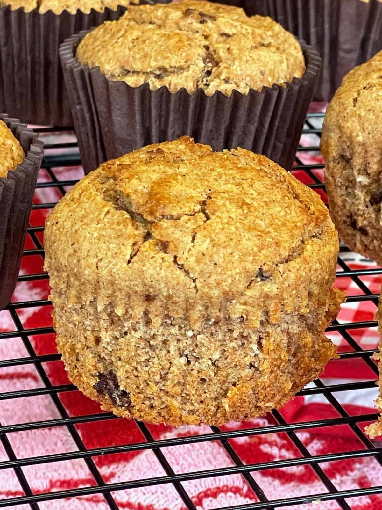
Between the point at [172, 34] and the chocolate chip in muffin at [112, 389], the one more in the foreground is the chocolate chip in muffin at [112, 389].
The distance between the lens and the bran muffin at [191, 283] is 10 inches.
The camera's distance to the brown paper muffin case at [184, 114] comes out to 12 inches.
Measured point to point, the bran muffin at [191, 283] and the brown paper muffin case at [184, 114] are 3 inches apart.
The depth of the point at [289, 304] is 10 inches.
